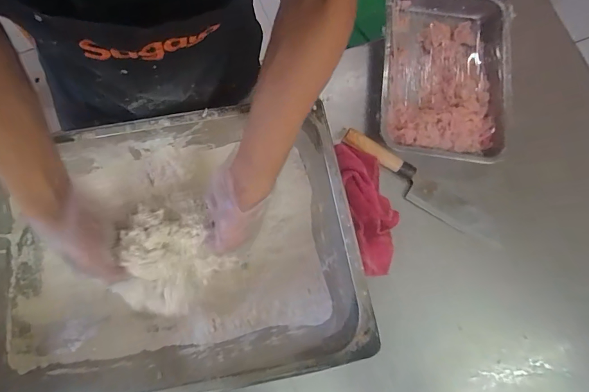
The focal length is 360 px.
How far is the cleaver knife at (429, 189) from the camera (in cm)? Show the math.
Opposite edges: (342, 138), (500, 241)
Physical span across the view ≈ 31.7 cm
Apparent span = √((500 - 342)² + (241 - 138)²) = 189 px
Distance = focal length × physical span / apparent span = 360 × 31.7 / 189 = 60.4 cm
